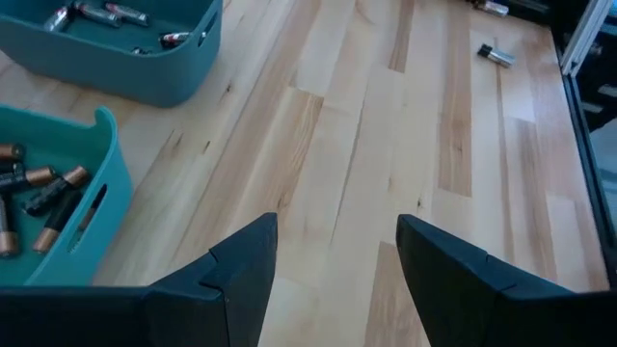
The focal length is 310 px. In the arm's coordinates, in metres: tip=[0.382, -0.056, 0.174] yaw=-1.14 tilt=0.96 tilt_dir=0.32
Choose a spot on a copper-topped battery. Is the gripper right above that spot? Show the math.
Copper-topped battery: at (12, 149)
Going straight down, the gripper lands at: (291, 319)
Offset right in the image ≈ -0.234 m
Offset up in the image ≈ 0.113 m
Image right, in the arm's axes = (cos(yaw), sin(yaw)) = (cos(-1.14), sin(-1.14)) = (0.418, -0.909)
Image up, in the arm's axes = (-sin(yaw), cos(yaw)) = (0.909, 0.418)
Move = offset right × image right + offset up × image up = -0.234 × (0.418, -0.909) + 0.113 × (0.909, 0.418) = (0.005, 0.260) m
Goal = tip + move = (0.382, -0.056) + (0.005, 0.260) = (0.387, 0.204) m
Distance to move = √(0.005² + 0.260²) = 0.260 m
Lined up (within 0.02 m)? 0.260 ≥ 0.02, so no
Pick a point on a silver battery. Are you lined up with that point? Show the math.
Silver battery: at (56, 20)
Going straight down, the gripper lands at: (291, 319)
Offset right in the image ≈ -0.265 m
Offset up in the image ≈ 0.275 m
Image right, in the arm's axes = (cos(yaw), sin(yaw)) = (cos(-1.14), sin(-1.14)) = (0.418, -0.909)
Image up, in the arm's axes = (-sin(yaw), cos(yaw)) = (0.909, 0.418)
Move = offset right × image right + offset up × image up = -0.265 × (0.418, -0.909) + 0.275 × (0.909, 0.418) = (0.139, 0.356) m
Goal = tip + move = (0.382, -0.056) + (0.139, 0.356) = (0.521, 0.300) m
Distance to move = √(0.139² + 0.356²) = 0.382 m
Lined up (within 0.02 m)? 0.382 ≥ 0.02, so no
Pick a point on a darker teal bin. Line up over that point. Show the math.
Darker teal bin: at (82, 56)
Going straight down, the gripper lands at: (291, 319)
Offset right in the image ≈ -0.188 m
Offset up in the image ≈ 0.179 m
Image right, in the arm's axes = (cos(yaw), sin(yaw)) = (cos(-1.14), sin(-1.14)) = (0.418, -0.909)
Image up, in the arm's axes = (-sin(yaw), cos(yaw)) = (0.909, 0.418)
Move = offset right × image right + offset up × image up = -0.188 × (0.418, -0.909) + 0.179 × (0.909, 0.418) = (0.084, 0.246) m
Goal = tip + move = (0.382, -0.056) + (0.084, 0.246) = (0.466, 0.190) m
Distance to move = √(0.084² + 0.246²) = 0.260 m
Already lined up (within 0.02 m)? 0.260 ≥ 0.02, so no
